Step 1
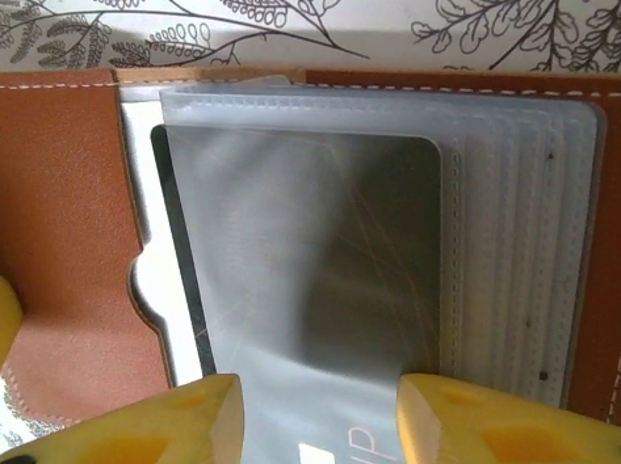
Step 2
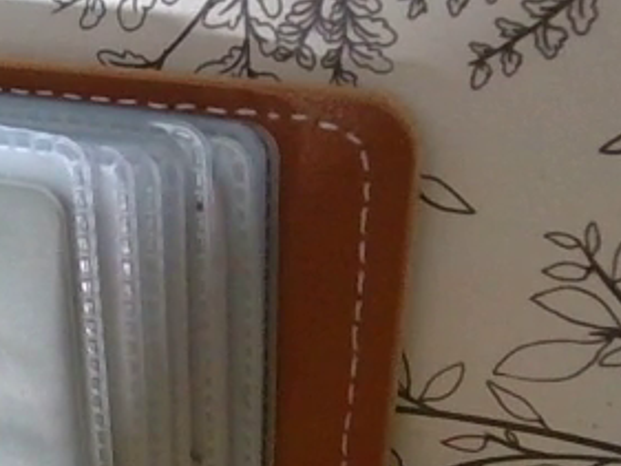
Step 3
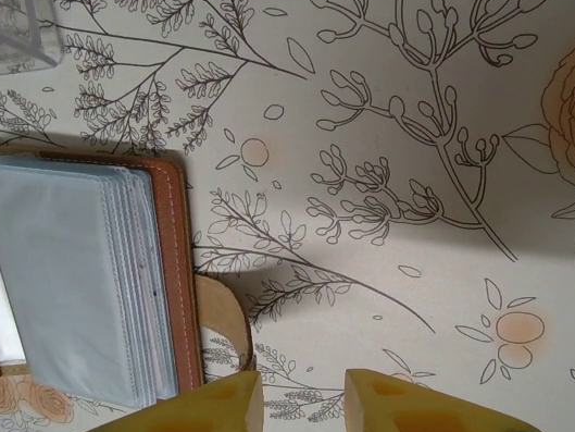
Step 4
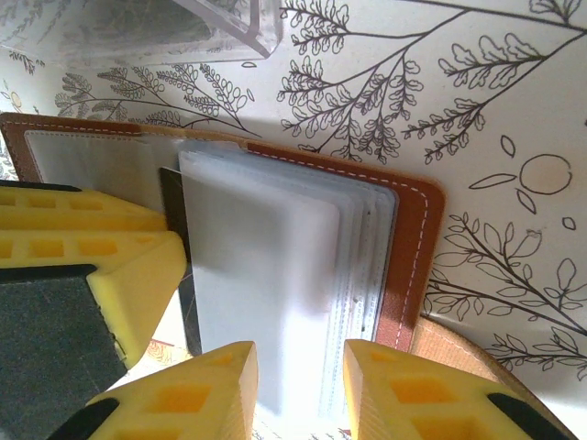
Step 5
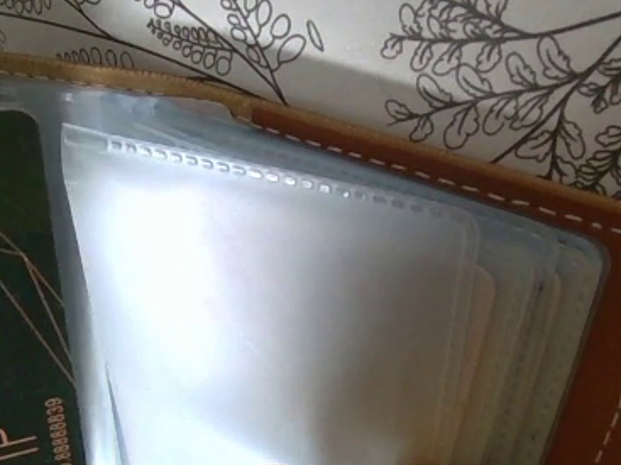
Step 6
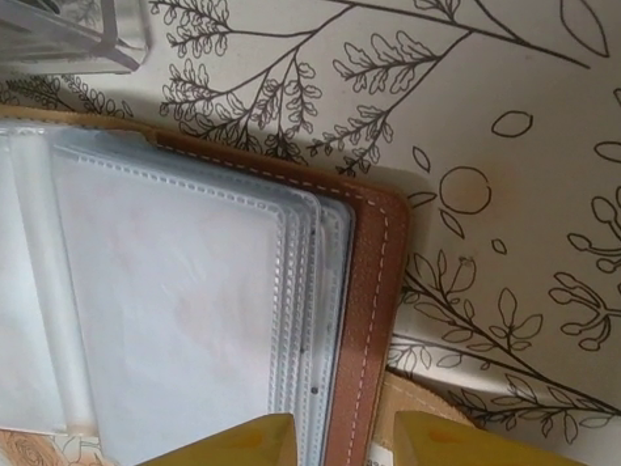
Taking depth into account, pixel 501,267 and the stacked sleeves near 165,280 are 0.068 meters apart.
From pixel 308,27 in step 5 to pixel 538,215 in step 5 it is 0.036 meters.
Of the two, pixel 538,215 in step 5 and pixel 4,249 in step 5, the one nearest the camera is pixel 538,215 in step 5.
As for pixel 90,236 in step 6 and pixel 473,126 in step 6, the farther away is pixel 90,236 in step 6.
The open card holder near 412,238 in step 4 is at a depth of 0.094 meters.
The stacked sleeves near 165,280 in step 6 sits 0.110 meters from the camera.
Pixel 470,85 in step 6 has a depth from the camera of 0.082 meters.
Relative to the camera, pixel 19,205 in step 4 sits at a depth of 0.109 meters.
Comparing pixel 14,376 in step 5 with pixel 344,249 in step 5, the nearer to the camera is pixel 344,249 in step 5.
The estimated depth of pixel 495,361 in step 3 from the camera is 0.127 meters.
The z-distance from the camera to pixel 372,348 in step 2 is 0.082 meters.
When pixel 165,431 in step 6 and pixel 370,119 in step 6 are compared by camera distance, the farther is pixel 165,431 in step 6.
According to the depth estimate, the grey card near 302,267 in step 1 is 0.091 meters from the camera.
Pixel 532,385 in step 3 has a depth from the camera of 0.126 meters.
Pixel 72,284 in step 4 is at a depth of 0.084 meters.
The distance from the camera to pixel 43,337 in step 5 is 0.105 meters.
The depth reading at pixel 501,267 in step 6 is 0.091 meters.
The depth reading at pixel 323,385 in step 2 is 0.084 meters.
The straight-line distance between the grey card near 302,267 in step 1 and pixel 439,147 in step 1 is 0.032 meters.
